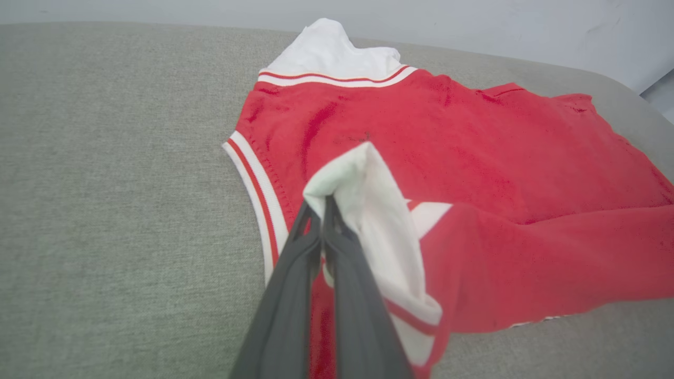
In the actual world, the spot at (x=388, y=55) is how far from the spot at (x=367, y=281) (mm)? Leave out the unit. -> 286
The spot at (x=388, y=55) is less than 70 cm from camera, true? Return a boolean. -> True
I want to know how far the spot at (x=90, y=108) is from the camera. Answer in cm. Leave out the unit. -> 18.9
